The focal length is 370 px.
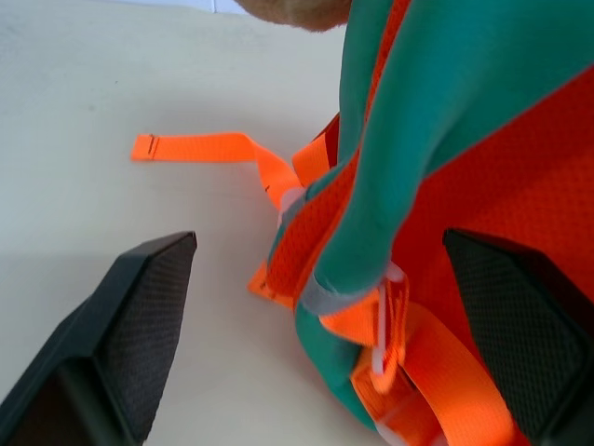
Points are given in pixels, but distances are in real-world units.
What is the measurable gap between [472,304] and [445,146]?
1.49 inches

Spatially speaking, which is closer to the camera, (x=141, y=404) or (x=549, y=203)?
(x=141, y=404)

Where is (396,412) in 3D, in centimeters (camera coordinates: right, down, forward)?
(3.4, 6.4, 12.4)

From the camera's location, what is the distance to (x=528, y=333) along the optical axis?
0.225ft

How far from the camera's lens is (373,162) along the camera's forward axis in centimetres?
7.4

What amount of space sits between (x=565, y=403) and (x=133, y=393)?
2.92 inches

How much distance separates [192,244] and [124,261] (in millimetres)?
26

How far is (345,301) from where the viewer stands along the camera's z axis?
95 millimetres

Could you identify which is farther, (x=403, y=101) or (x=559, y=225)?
(x=559, y=225)

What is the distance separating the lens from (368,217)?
0.261 ft

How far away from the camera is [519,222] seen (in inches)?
4.00

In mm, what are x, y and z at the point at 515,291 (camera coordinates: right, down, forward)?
(43, 14, 72)

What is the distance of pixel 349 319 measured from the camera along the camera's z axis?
0.107 m

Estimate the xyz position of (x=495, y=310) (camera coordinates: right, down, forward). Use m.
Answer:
(0.043, 0.019, 0.079)

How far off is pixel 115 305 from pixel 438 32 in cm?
7.3

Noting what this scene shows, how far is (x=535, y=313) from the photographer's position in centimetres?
6.7

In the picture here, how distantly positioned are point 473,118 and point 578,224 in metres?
0.044

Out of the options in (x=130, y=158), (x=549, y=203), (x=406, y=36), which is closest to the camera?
(x=406, y=36)

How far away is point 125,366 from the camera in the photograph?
61 millimetres

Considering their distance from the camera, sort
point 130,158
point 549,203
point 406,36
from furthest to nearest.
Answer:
point 130,158 > point 549,203 > point 406,36

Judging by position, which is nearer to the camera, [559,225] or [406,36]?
[406,36]

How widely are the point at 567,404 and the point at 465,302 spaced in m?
0.030

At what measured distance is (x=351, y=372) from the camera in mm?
134
